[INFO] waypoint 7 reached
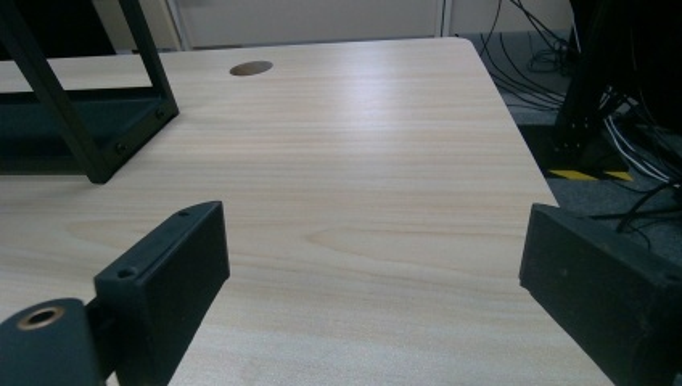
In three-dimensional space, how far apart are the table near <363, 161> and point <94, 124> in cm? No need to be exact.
About 28 cm.
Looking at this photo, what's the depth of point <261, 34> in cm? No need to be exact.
About 149 cm.
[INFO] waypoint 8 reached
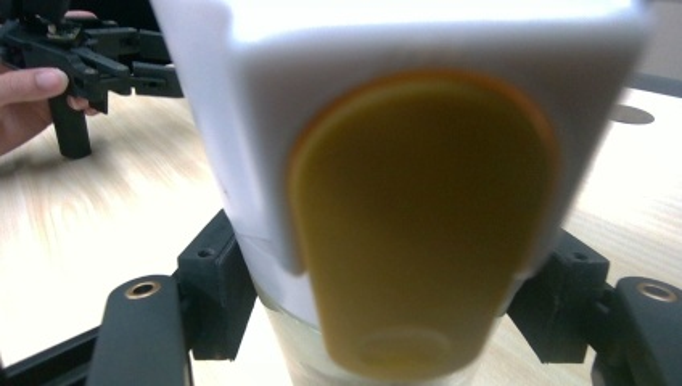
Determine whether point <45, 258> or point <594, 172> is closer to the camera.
Point <45, 258>.
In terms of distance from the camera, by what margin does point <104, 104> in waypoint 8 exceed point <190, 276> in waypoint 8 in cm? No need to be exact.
About 26 cm.
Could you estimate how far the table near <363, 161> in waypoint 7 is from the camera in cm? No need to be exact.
About 28 cm.
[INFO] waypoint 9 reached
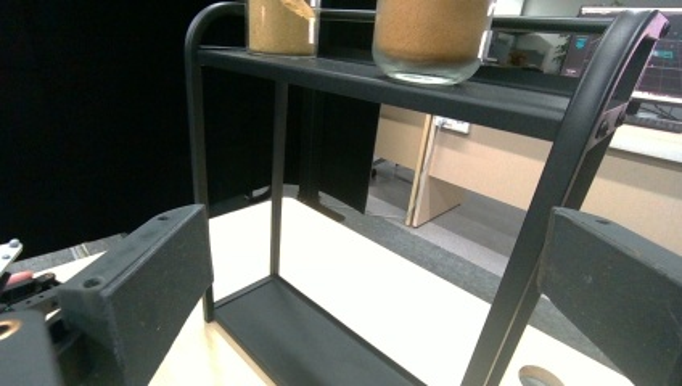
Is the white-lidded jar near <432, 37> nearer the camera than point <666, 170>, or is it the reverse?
The white-lidded jar near <432, 37>.
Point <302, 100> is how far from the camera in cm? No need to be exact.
About 130 cm.
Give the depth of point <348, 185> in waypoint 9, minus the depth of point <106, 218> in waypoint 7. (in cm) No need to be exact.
136 cm.
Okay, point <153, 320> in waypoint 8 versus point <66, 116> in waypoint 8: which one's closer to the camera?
Point <153, 320> in waypoint 8.
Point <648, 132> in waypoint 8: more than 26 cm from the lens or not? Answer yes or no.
Yes.
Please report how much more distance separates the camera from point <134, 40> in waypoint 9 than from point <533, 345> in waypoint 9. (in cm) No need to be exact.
About 64 cm.
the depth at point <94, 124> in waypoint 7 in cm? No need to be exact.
About 35 cm.
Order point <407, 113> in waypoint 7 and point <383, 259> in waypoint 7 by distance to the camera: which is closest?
Point <383, 259> in waypoint 7.
